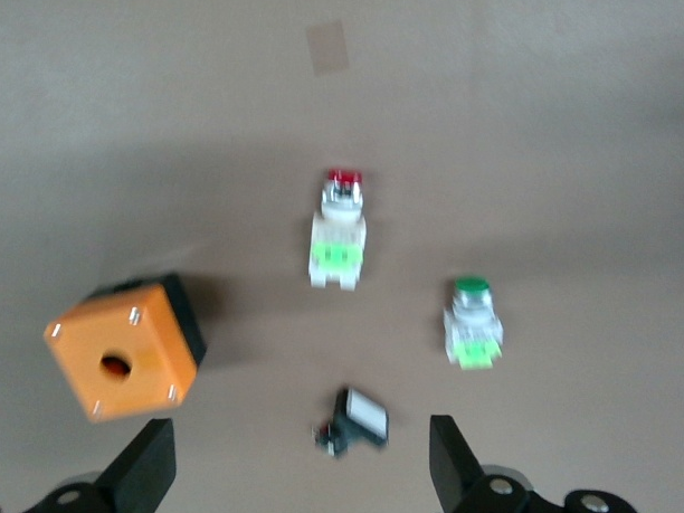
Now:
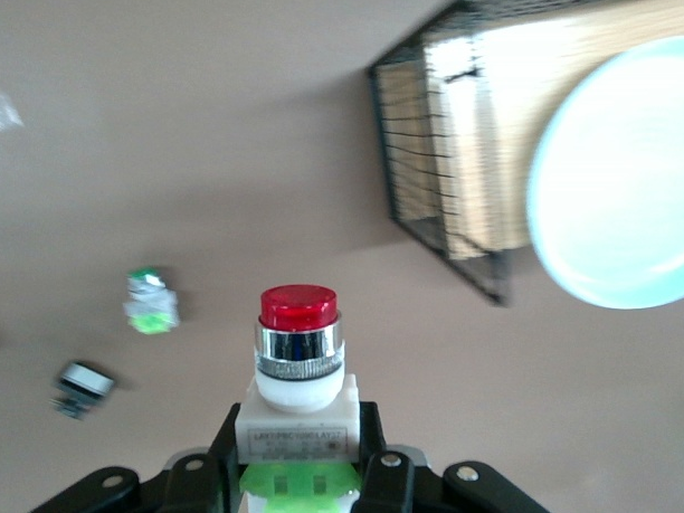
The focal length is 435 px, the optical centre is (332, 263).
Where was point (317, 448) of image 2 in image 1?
moved
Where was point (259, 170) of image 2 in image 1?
[668, 151]
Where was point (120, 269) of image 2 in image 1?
[434, 275]
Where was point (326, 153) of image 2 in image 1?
out of view
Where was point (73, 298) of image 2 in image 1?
[364, 308]
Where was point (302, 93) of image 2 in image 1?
out of view
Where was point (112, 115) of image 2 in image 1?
[484, 57]
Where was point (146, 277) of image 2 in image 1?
[483, 293]
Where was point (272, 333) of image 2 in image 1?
moved
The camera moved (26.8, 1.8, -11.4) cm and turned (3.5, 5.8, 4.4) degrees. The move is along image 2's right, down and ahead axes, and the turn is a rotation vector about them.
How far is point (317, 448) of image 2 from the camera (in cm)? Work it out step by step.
Same point in image 1: it moved, so can't triangulate
Depth ≈ 13.3 cm
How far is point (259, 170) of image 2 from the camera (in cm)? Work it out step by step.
Same point in image 1: (668, 151)
Lens distortion: small
Corrected for the turn = (668, 151) rotated by (-3.5, -5.8, -4.4) degrees = (591, 164)
Shift in x = 591 − 259 = 332 px
Pixels from centre = 591 − 332 = 259 px
Depth = (focal length × move right − pixels from centre × move ahead) / shift = (435 × 26.8 − 259 × (-11.4)) / 332 = (11658 − (-2952.6)) / 332 = 14610.6 / 332 = 44.0 cm
